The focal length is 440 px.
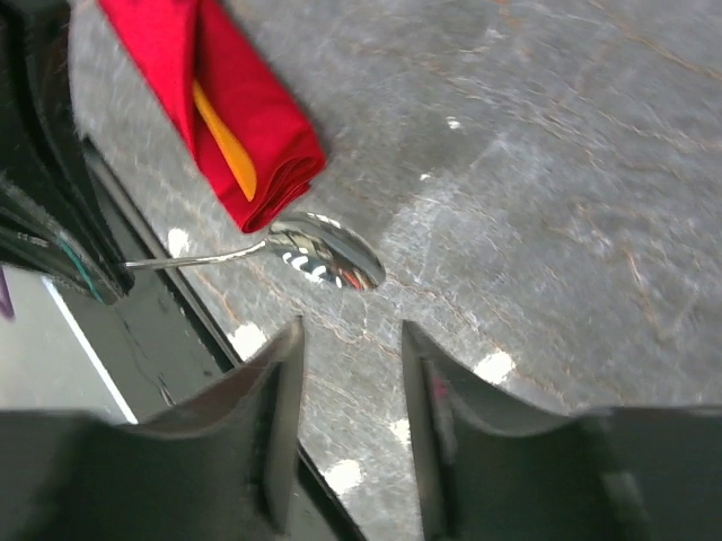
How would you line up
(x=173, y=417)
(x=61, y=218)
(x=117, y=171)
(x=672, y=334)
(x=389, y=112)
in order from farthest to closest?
1. (x=117, y=171)
2. (x=389, y=112)
3. (x=672, y=334)
4. (x=61, y=218)
5. (x=173, y=417)

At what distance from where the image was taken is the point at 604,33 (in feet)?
0.753

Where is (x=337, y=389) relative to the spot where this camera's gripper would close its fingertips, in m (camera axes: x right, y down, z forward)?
(-0.013, 0.064, 0.168)

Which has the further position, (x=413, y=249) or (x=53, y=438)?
(x=413, y=249)

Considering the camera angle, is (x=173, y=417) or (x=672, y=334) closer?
(x=173, y=417)

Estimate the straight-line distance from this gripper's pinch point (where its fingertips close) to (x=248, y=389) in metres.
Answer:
0.062

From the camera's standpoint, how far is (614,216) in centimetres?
23.6

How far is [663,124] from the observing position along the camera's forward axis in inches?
8.79

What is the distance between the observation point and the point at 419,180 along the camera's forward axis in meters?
0.278

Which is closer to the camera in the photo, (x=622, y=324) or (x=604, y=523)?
(x=604, y=523)

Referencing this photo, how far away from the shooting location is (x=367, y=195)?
11.53 inches

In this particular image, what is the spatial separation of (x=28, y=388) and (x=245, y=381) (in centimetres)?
51.2

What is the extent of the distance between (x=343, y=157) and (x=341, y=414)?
181mm

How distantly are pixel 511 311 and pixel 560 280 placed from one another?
0.033m

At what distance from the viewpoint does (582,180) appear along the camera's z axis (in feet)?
0.791

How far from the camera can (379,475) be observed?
0.310 metres

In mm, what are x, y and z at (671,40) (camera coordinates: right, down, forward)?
(156, -116, 218)

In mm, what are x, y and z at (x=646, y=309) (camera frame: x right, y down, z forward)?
(155, 20, 235)

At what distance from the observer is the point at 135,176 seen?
0.378 m

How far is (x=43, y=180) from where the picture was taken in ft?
0.506

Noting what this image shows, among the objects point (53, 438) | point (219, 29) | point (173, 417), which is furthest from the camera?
point (219, 29)

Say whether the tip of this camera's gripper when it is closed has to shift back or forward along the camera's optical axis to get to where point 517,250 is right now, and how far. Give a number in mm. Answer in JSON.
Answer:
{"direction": "forward", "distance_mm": 109}

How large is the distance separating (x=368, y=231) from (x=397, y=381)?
0.337 feet

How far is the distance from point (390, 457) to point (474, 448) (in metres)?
0.269

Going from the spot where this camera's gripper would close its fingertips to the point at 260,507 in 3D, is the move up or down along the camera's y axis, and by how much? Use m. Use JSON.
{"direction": "down", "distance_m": 0.022}

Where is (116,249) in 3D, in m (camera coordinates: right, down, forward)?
(-0.105, -0.010, 0.190)

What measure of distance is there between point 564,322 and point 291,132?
20.7 cm
